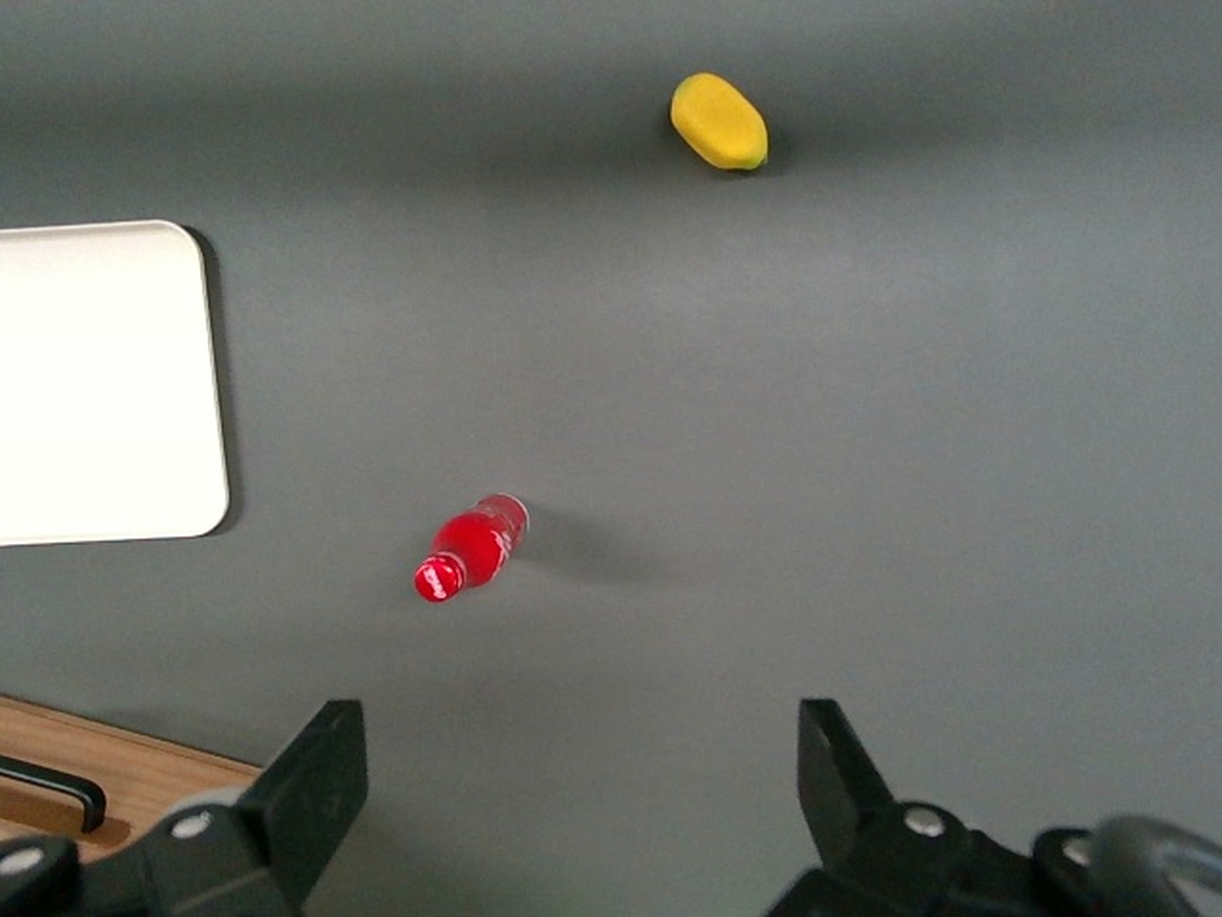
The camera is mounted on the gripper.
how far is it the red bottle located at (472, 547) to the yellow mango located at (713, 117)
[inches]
13.5 in
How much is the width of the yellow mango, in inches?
1.9 in
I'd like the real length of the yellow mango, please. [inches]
3.2 in
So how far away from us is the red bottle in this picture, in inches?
19.4 in
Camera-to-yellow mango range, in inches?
21.2 in
